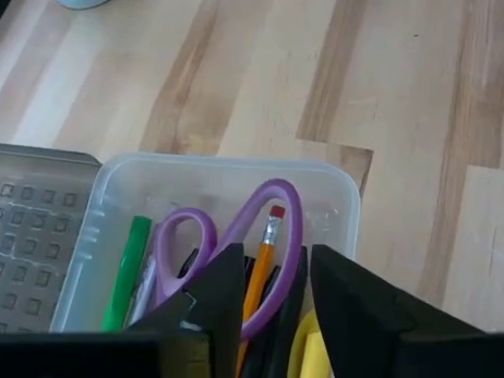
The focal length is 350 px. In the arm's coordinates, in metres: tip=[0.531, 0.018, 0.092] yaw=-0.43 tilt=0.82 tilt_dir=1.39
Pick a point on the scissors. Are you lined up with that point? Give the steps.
Scissors: pixel (275, 189)
Going straight down, the gripper lands at: (303, 293)
Error right in the picture ≈ -0.007 m
Error up in the picture ≈ 0.047 m
Picture right, in the arm's axes = (cos(yaw), sin(yaw)) = (cos(-0.43), sin(-0.43)) = (0.909, -0.417)
Picture up, in the arm's axes = (-sin(yaw), cos(yaw)) = (0.417, 0.909)
Move = error right × picture right + error up × picture up = -0.007 × (0.909, -0.417) + 0.047 × (0.417, 0.909) = (0.013, 0.046) m
Target = tip + move = (0.531, 0.018) + (0.013, 0.046) = (0.544, 0.064) m
Length of the move = √(0.013² + 0.046²) = 0.048 m
Lined up (within 0.02 m)? 0.048 ≥ 0.02, so no
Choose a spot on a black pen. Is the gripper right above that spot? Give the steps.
Black pen: pixel (287, 318)
Going straight down, the gripper lands at: (303, 293)
Error right in the picture ≈ -0.008 m
Error up in the picture ≈ -0.011 m
Picture right, in the arm's axes = (cos(yaw), sin(yaw)) = (cos(-0.43), sin(-0.43)) = (0.909, -0.417)
Picture up, in the arm's axes = (-sin(yaw), cos(yaw)) = (0.417, 0.909)
Move = error right × picture right + error up × picture up = -0.008 × (0.909, -0.417) + (-0.011) × (0.417, 0.909) = (-0.012, -0.007) m
Target = tip + move = (0.531, 0.018) + (-0.012, -0.007) = (0.519, 0.011) m
Length of the move = √((-0.012)² + (-0.007)²) = 0.014 m
Lined up (within 0.02 m)? 0.014 < 0.02, so yes
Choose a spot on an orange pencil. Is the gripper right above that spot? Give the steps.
Orange pencil: pixel (265, 255)
Going straight down, the gripper lands at: (303, 293)
Error right in the picture ≈ -0.016 m
Error up in the picture ≈ 0.018 m
Picture right, in the arm's axes = (cos(yaw), sin(yaw)) = (cos(-0.43), sin(-0.43)) = (0.909, -0.417)
Picture up, in the arm's axes = (-sin(yaw), cos(yaw)) = (0.417, 0.909)
Move = error right × picture right + error up × picture up = -0.016 × (0.909, -0.417) + 0.018 × (0.417, 0.909) = (-0.007, 0.023) m
Target = tip + move = (0.531, 0.018) + (-0.007, 0.023) = (0.524, 0.041) m
Length of the move = √((-0.007)² + 0.023²) = 0.024 m
Lined up (within 0.02 m)? 0.024 ≥ 0.02, so no
